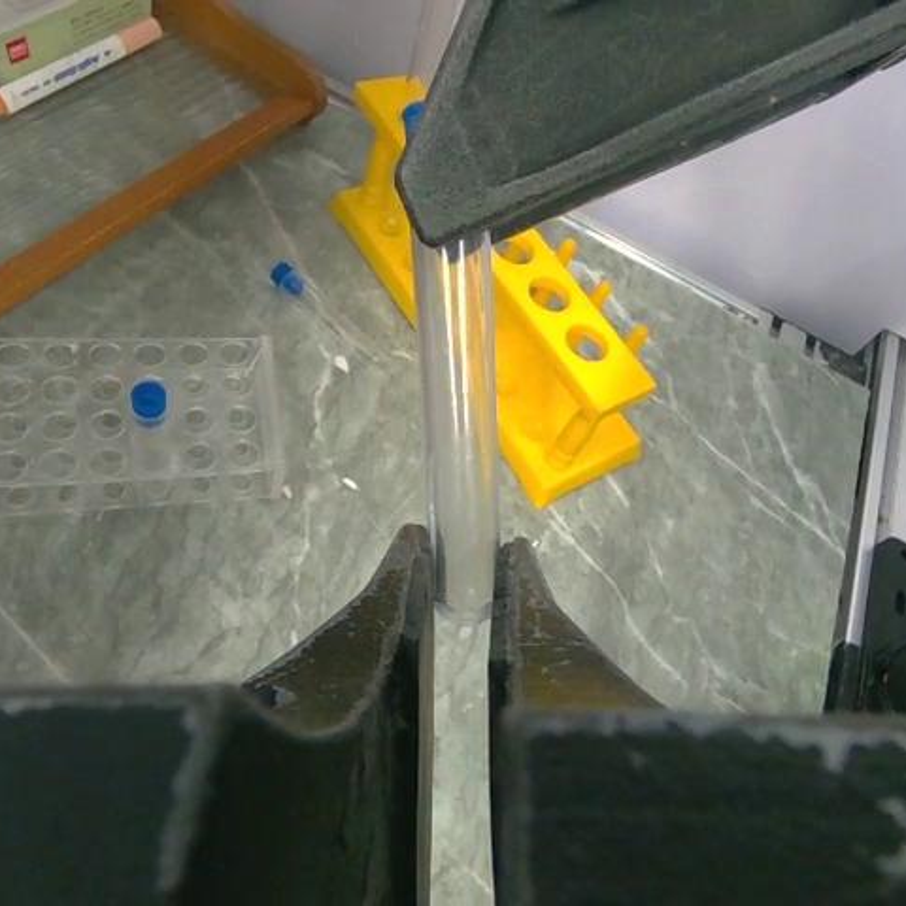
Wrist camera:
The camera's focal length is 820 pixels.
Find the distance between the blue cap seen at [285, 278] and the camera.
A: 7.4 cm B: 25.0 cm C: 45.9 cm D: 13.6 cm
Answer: C: 45.9 cm
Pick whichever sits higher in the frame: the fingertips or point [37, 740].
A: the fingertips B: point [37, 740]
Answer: A: the fingertips
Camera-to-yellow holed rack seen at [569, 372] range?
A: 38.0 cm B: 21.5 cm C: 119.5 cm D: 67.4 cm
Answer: A: 38.0 cm
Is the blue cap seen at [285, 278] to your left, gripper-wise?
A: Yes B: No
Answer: A: Yes
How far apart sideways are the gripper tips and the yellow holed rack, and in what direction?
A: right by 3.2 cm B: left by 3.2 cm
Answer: A: right by 3.2 cm
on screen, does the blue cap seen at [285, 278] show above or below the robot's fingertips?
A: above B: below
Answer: A: above
